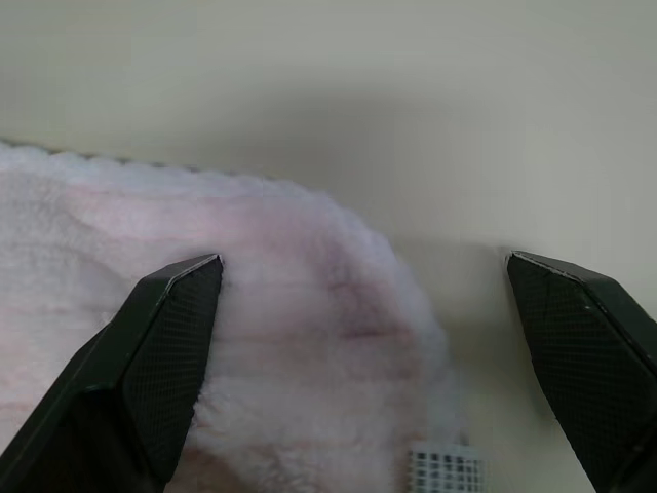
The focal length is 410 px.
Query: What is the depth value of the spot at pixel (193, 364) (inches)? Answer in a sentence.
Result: The spot at pixel (193, 364) appears at a camera distance of 3.0 inches.
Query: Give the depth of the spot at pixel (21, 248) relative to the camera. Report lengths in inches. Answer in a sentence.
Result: From the look of it, the spot at pixel (21, 248) is 3.7 inches from the camera.
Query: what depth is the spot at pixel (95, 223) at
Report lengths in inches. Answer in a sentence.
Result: Looking through the camera, the spot at pixel (95, 223) is about 4.0 inches away.
